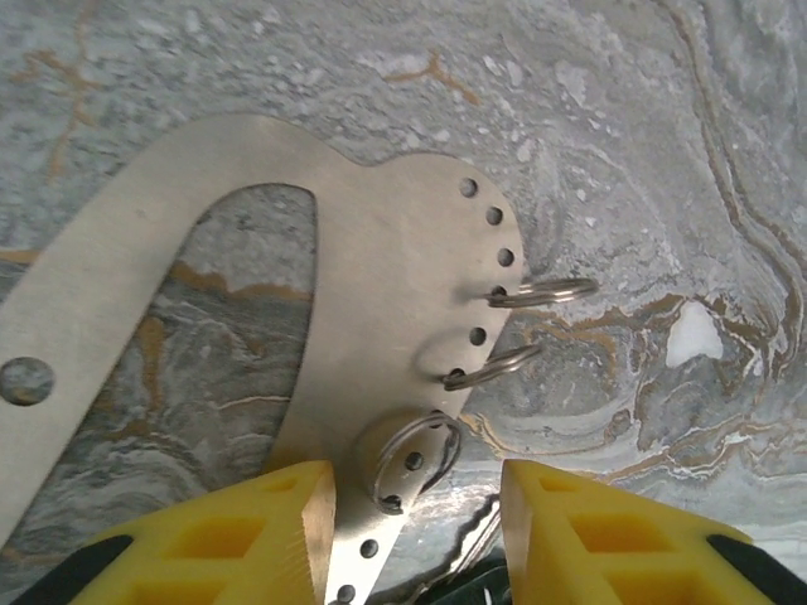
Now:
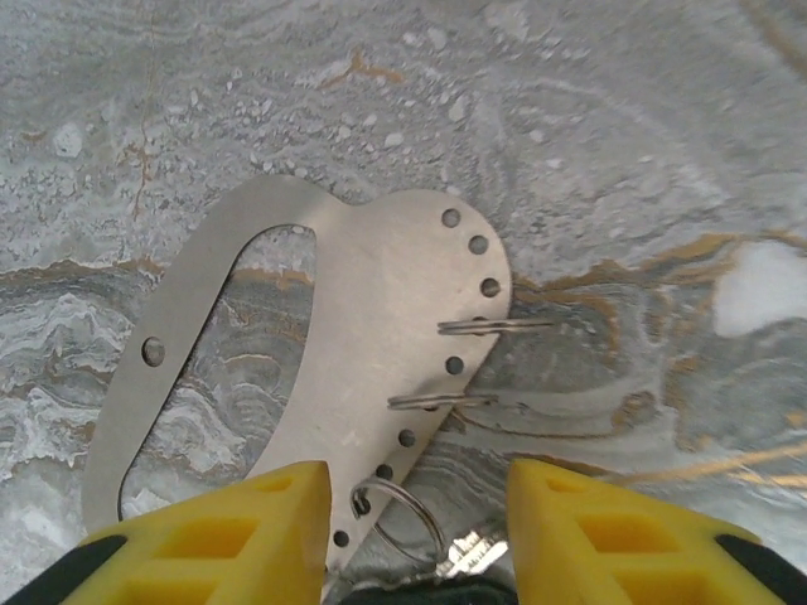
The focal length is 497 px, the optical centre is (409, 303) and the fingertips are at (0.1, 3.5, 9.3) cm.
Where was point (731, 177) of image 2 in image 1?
[685, 254]
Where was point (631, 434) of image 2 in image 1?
[613, 443]
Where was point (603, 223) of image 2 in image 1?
[615, 277]
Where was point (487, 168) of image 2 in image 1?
[542, 214]
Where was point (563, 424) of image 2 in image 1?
[573, 441]
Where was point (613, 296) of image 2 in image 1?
[615, 336]
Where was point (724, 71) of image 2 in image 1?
[689, 178]
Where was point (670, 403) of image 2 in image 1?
[637, 417]
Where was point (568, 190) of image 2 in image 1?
[597, 246]
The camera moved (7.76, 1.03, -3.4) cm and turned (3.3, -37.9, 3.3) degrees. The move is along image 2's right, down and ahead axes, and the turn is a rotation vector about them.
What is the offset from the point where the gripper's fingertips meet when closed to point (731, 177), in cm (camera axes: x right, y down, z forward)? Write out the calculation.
Match in image 1: (685, 254)
Lens distortion: small
Corrected for the turn = (685, 254) rotated by (-3.3, 37.9, -3.3) degrees = (1555, 190)
Parallax in x = 1555 - 731 = 824 px
Pixels from centre = 1555 - 409 = 1146 px
Depth = (focal length * move right - pixels from centre * move ahead) / parallax = (497 * 7.76 - 1146 * (-3.4)) / 824 = (3856.72 - (-3896.4)) / 824 = 7753.12 / 824 = 9.4 cm
Right of the camera = (x - centre x) * depth / focal length = (731 - 409) * 9.4 / 497 = 6.1 cm
Down from the camera = (y - centre y) * depth / focal length = (177 - 303) * 9.4 / 497 = -2.4 cm
Offset = (right, down, depth) - fingertips = (6.1, -2.4, 9.4) - (0.1, 3.5, 9.3) = (6.0, -5.9, 0.1) cm
Is that point where the fingertips would close? no
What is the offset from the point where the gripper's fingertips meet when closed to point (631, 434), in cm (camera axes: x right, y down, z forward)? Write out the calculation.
Match in image 1: (613, 443)
Lens distortion: small
Corrected for the turn = (613, 443) rotated by (-3.3, 37.9, -3.3) degrees = (1322, 579)
Parallax in x = 1322 - 631 = 691 px
Pixels from centre = 1322 - 409 = 913 px
Depth = (focal length * move right - pixels from centre * move ahead) / parallax = (497 * 7.76 - 913 * (-3.4)) / 691 = (3856.72 - (-3104.2)) / 691 = 6960.92 / 691 = 10.1 cm
Right of the camera = (x - centre x) * depth / focal length = (631 - 409) * 10.1 / 497 = 4.5 cm
Down from the camera = (y - centre y) * depth / focal length = (434 - 303) * 10.1 / 497 = 2.7 cm
Offset = (right, down, depth) - fingertips = (4.5, 2.7, 10.1) - (0.1, 3.5, 9.3) = (4.4, -0.8, 0.8) cm
Is that point where the fingertips would close? maybe
